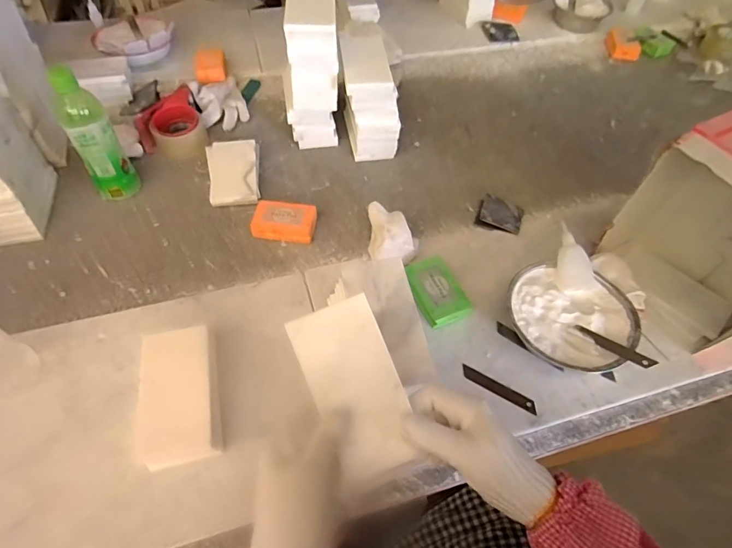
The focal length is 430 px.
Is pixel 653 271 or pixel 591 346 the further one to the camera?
pixel 653 271

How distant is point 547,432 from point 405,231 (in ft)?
1.08

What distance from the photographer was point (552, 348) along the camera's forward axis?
0.53 meters

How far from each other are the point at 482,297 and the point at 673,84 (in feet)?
2.81

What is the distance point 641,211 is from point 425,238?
0.30 meters

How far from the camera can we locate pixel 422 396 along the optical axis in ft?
1.27

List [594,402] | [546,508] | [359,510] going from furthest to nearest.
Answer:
[594,402]
[359,510]
[546,508]

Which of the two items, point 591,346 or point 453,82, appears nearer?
point 591,346

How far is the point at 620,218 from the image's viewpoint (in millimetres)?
615

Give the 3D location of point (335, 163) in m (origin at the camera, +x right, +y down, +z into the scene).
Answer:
(-0.058, -0.209, 0.812)

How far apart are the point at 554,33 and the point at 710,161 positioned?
93.0cm

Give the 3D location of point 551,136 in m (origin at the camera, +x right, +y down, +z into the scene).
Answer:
(0.384, -0.284, 0.888)

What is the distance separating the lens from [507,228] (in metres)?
0.70

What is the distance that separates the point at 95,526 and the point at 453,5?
52.86 inches

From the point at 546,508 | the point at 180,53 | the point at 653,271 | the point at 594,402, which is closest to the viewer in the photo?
the point at 546,508

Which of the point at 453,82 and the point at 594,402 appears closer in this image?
the point at 594,402

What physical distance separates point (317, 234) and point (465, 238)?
0.798 ft

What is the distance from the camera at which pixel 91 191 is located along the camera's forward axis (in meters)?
0.74

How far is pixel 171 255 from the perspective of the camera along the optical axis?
659 mm

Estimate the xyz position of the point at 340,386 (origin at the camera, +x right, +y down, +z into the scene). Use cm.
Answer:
(-2.2, 9.6, 36.7)

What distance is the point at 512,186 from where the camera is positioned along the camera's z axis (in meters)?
0.79

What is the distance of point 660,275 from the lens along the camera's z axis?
0.64 meters

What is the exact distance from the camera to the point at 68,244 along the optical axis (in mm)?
669
